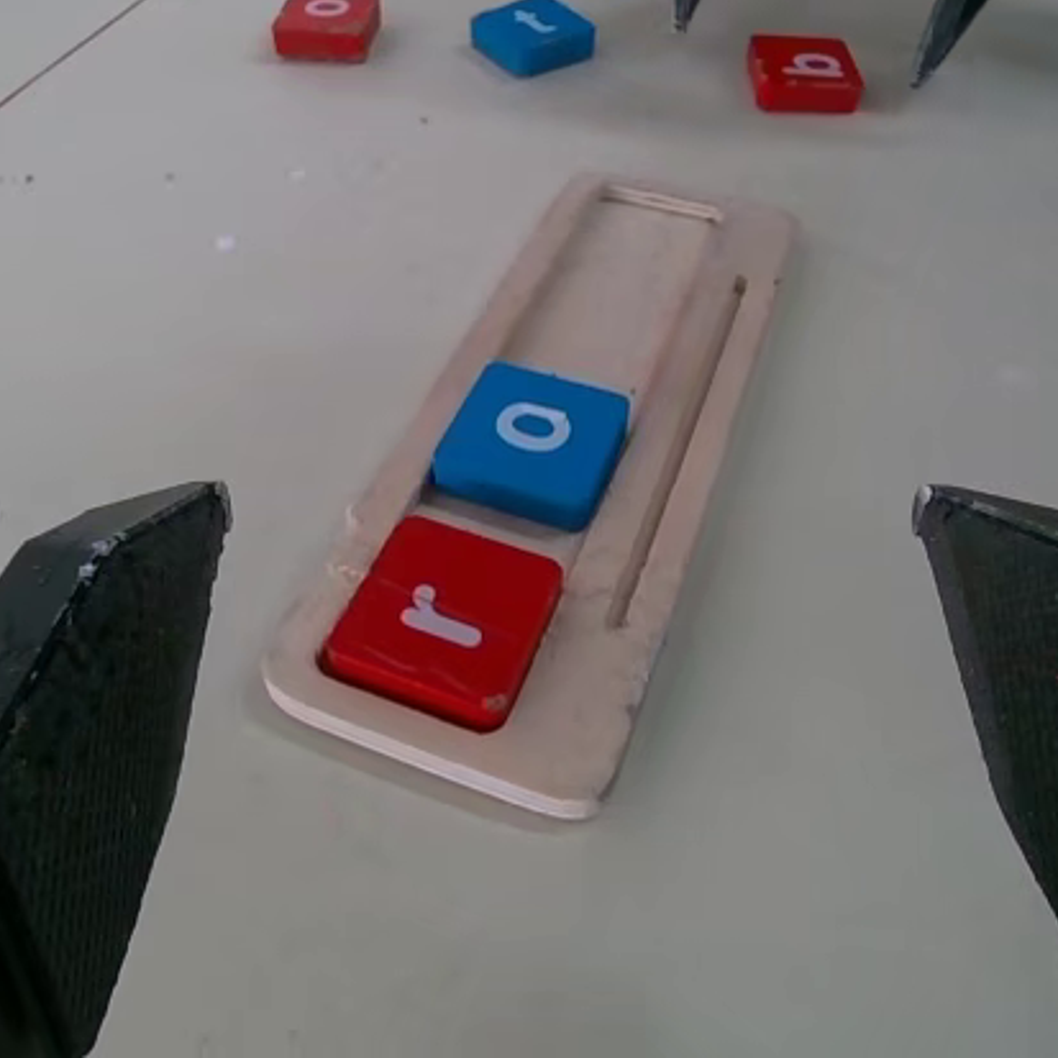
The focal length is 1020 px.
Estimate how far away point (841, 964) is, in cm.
14.0
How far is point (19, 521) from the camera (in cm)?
19.6
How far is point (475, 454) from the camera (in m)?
0.196
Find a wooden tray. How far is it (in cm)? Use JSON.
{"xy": [639, 290], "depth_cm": 24.3}
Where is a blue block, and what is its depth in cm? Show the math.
Pixel: (529, 449)
Edges: (458, 418), (611, 469)
Span in the image = sqrt((611 - 458)^2 + (469 - 418)^2) = 161 px
Real span: about 3.2 cm
Depth = focal length * real span / span in the image = 1020 * 3.2 / 161 = 20.3 cm
